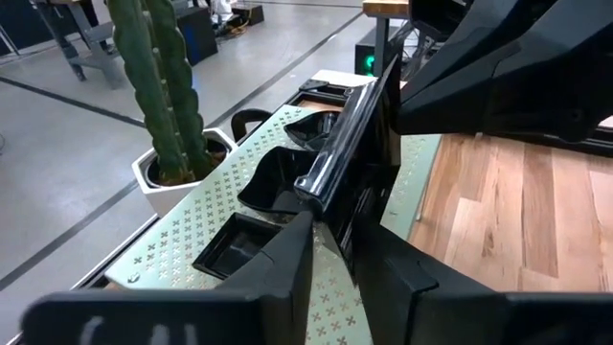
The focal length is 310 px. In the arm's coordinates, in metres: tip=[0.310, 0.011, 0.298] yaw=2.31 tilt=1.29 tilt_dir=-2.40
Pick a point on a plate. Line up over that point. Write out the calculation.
Plate: pixel (347, 135)
Spot straight below the gripper: (337, 229)
Offset right in the picture: about 0.004 m
Offset up in the picture: about 0.015 m
Picture right, in the arm's axes = (cos(yaw), sin(yaw)) = (cos(2.31), sin(2.31)) = (-0.674, 0.739)
Picture up, in the arm's axes = (-sin(yaw), cos(yaw)) = (-0.739, -0.674)
Move = offset right * picture right + offset up * picture up = 0.004 * (-0.674, 0.739) + 0.015 * (-0.739, -0.674) = (-0.014, -0.007) m
Target = tip + move = (0.310, 0.011) + (-0.014, -0.007) = (0.296, 0.004) m
Length of the move = sqrt((-0.014)^2 + (-0.007)^2) = 0.016 m
Lined up to begin with (within 0.02 m)? 0.016 < 0.02, so yes
